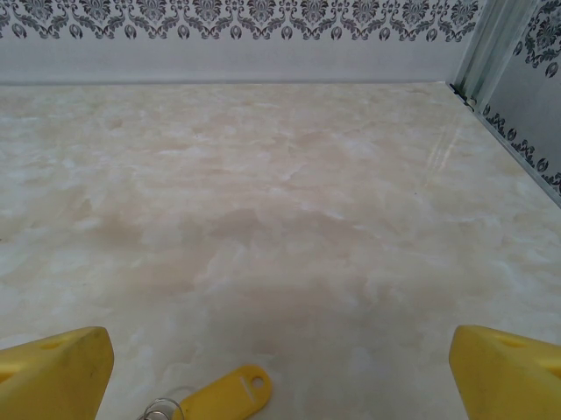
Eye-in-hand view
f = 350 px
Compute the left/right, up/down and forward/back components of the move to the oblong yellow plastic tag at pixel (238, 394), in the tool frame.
left 2.0 centimetres, down 7.7 centimetres, forward 4.2 centimetres
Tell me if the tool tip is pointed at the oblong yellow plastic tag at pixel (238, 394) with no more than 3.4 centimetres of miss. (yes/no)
no
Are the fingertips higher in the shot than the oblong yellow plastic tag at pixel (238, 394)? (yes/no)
yes
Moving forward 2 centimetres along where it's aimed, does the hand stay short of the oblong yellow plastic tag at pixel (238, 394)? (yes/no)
yes
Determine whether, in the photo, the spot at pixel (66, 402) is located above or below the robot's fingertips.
below
